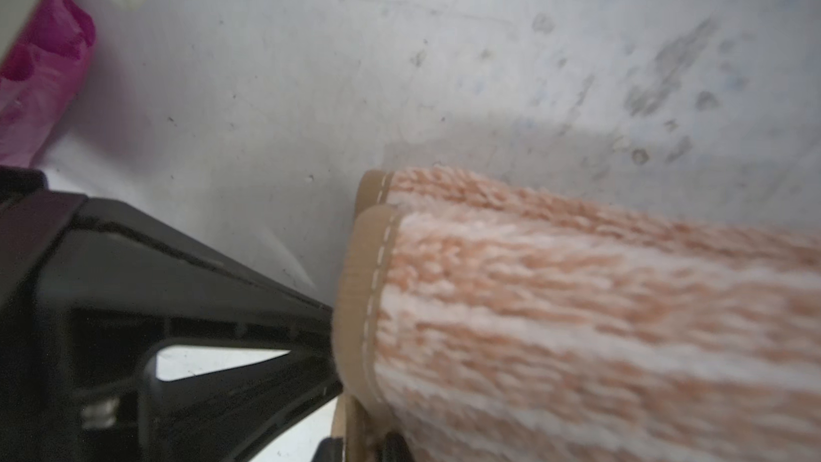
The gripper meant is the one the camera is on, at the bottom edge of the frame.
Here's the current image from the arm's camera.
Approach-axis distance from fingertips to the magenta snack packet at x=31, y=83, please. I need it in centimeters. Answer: 4.9 cm.
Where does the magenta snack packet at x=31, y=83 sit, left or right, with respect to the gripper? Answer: Left.
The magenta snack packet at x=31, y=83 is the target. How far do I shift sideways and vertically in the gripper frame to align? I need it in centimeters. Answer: Left by 10.1 cm / up by 8.8 cm.
